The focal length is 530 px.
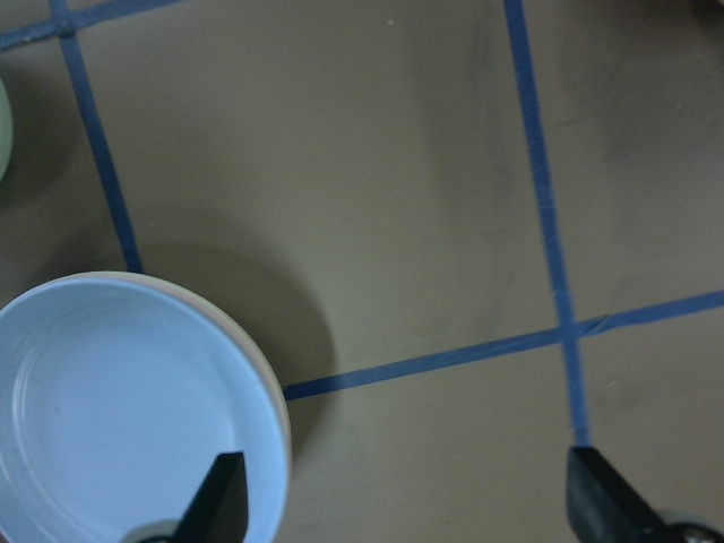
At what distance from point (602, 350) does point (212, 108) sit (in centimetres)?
26.8

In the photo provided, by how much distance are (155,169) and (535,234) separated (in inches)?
8.76

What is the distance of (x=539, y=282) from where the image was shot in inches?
12.17

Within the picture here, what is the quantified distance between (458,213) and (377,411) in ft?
0.43

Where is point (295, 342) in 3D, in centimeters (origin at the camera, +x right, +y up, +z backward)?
(-4.1, -4.3, -31.8)

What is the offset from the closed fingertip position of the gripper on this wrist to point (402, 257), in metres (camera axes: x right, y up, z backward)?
(0.010, 0.066, -0.148)

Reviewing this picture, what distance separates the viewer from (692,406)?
32.0cm

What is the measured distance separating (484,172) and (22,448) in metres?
0.33

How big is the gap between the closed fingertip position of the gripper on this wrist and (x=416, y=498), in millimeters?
197

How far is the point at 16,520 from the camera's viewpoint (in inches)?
12.58

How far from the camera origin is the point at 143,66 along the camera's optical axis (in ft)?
0.96

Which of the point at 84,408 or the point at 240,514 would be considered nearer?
the point at 240,514

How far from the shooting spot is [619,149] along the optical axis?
29.5 cm

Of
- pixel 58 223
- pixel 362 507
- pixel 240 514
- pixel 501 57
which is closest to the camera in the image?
pixel 240 514

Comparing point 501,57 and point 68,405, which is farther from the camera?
point 68,405

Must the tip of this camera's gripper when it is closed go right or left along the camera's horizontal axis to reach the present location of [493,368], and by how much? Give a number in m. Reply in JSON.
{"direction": "right", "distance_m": 0.067}

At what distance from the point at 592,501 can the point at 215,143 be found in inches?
10.10

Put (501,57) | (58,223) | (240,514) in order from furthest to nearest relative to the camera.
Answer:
(58,223) > (501,57) > (240,514)

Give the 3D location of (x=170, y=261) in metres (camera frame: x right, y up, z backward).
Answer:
(-0.115, 0.006, -0.312)

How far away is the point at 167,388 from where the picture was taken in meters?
0.32

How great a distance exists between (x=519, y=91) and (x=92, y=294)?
0.26 m

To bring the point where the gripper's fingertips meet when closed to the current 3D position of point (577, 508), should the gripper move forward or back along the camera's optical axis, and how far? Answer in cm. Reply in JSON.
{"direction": "back", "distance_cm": 2.1}

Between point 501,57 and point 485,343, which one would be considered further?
point 485,343

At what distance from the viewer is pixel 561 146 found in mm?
295

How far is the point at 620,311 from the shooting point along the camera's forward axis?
31.1 centimetres

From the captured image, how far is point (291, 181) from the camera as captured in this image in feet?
0.99

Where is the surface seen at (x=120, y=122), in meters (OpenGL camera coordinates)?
(-0.139, 0.085, -0.299)
